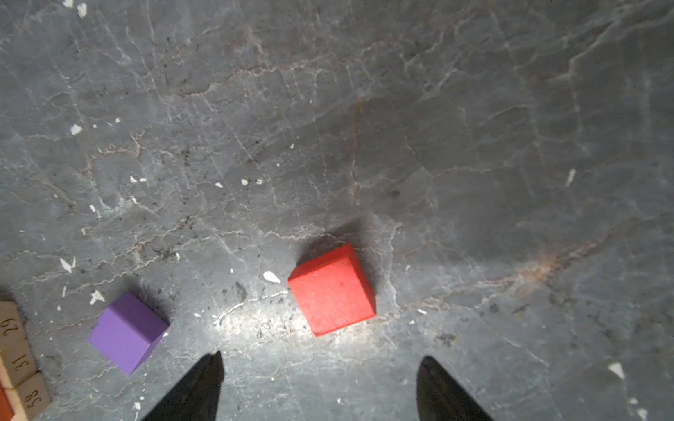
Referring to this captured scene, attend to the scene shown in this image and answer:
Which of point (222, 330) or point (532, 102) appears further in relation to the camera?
point (222, 330)

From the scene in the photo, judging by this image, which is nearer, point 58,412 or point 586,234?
point 586,234

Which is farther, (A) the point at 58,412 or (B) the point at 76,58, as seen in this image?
(A) the point at 58,412

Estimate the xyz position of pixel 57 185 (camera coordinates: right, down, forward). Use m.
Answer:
(-0.153, -0.013, 0.140)

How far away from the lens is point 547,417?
13.9cm

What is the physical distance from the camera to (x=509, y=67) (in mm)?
108

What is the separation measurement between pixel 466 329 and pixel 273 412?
11.5 centimetres

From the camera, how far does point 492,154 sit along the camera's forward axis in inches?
4.55

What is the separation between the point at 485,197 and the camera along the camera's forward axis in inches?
4.71

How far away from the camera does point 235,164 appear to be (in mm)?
127

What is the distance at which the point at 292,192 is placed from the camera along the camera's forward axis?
12.8cm

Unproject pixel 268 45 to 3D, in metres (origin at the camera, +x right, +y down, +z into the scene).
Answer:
(-0.029, -0.066, 0.115)

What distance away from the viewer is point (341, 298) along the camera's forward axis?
0.392 ft

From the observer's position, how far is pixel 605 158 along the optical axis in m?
0.112

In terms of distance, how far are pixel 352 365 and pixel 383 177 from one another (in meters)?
0.093

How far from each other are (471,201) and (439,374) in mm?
67

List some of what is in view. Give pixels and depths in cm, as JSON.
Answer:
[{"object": "purple cube", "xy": [128, 332], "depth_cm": 13.7}, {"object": "red cube", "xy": [332, 291], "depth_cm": 11.9}]

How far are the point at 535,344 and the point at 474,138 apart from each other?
0.306ft
